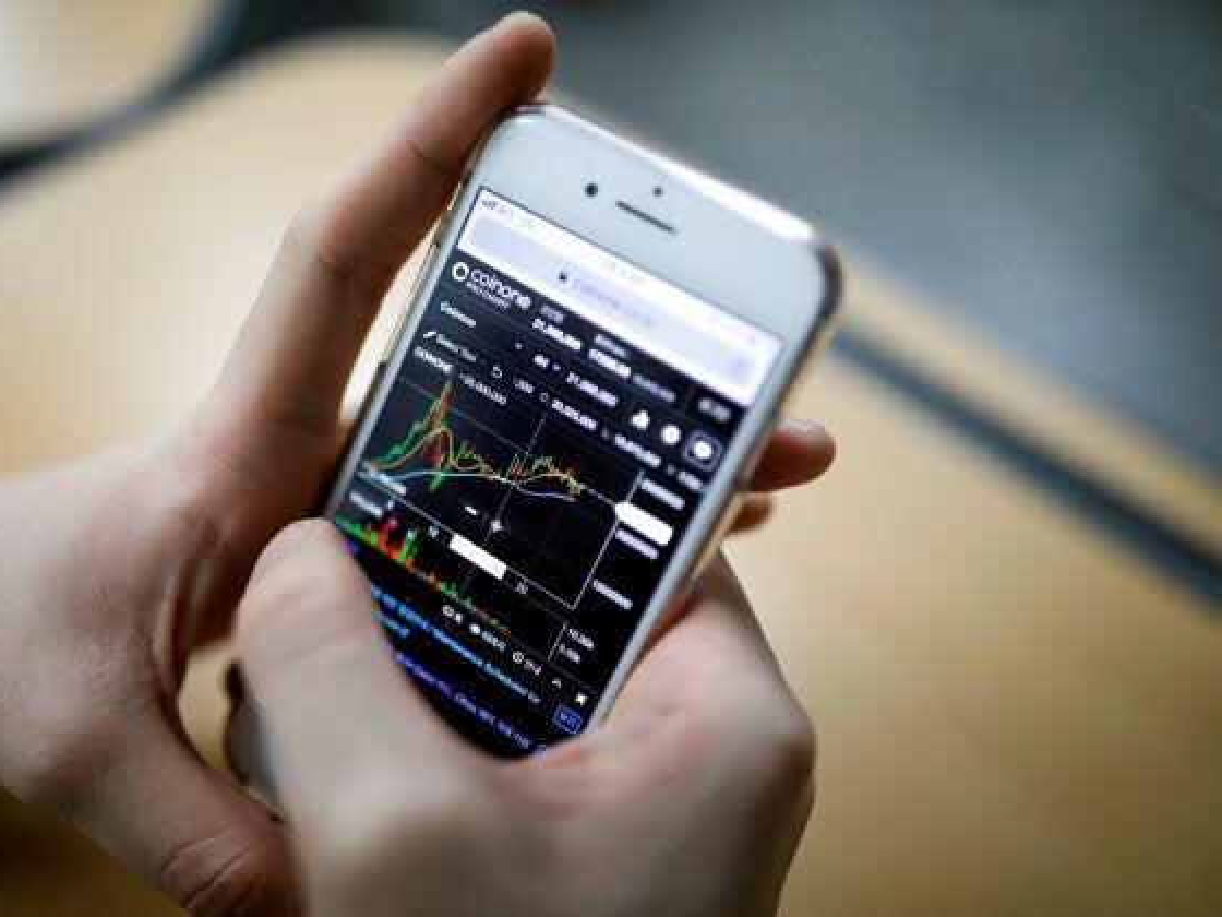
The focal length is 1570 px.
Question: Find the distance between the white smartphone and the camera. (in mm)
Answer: The range from the camera to the white smartphone is 276 millimeters.

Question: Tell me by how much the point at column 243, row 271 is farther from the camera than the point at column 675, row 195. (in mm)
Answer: Measured from the camera, the point at column 243, row 271 sits behind the point at column 675, row 195 by 100 millimeters.

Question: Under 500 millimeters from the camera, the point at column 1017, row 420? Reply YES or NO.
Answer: YES

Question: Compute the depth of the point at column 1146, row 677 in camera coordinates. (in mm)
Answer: The point at column 1146, row 677 has a depth from the camera of 322 millimeters.

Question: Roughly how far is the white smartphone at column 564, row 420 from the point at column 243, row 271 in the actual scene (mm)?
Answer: The real-world distance between the white smartphone at column 564, row 420 and the point at column 243, row 271 is approximately 127 millimeters.

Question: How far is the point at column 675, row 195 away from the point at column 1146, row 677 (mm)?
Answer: As the crow flies, the point at column 675, row 195 to the point at column 1146, row 677 is 145 millimeters.

